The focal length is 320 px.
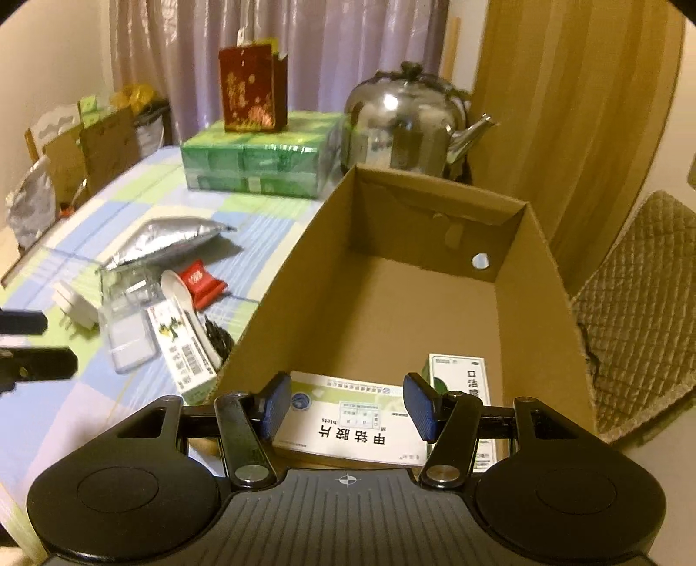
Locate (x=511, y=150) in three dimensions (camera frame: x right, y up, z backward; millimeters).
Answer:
(343, 314, -563)

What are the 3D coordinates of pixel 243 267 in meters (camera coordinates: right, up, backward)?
(-0.128, 0.043, -0.397)

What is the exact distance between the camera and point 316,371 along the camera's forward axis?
0.979 ft

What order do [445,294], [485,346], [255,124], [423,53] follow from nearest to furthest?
1. [485,346]
2. [445,294]
3. [255,124]
4. [423,53]

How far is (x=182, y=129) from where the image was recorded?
4.497 ft

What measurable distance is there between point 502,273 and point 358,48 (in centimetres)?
123.9

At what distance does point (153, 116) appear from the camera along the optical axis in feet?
3.837

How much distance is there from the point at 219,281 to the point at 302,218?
18.2cm

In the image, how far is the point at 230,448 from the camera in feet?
0.209

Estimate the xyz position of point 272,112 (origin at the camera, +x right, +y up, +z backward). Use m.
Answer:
(-0.122, 0.315, -0.471)

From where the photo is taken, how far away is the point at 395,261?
41.8cm

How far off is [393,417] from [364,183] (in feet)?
0.810

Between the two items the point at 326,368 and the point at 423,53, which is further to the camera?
the point at 423,53

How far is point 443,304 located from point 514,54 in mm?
516

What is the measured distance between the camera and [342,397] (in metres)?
0.253

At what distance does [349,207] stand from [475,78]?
16.67 inches

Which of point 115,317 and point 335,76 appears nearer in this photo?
point 115,317

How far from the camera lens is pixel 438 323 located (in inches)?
13.88

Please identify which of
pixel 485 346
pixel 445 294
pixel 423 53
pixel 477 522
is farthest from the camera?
pixel 423 53

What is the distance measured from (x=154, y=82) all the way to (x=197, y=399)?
70.86 inches

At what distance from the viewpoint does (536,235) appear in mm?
282

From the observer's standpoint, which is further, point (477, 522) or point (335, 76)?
point (335, 76)

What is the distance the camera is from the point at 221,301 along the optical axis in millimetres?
355
